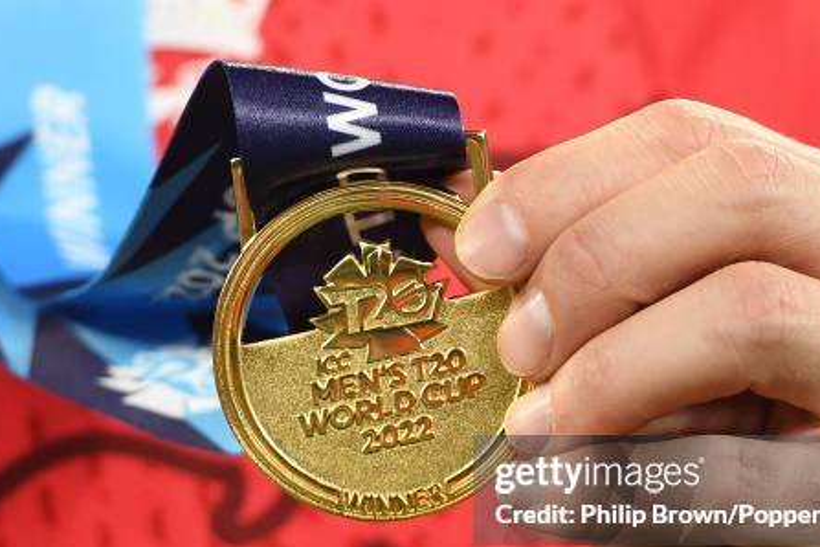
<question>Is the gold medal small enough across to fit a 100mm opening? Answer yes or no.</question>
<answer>yes</answer>
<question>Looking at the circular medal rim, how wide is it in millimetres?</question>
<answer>59</answer>
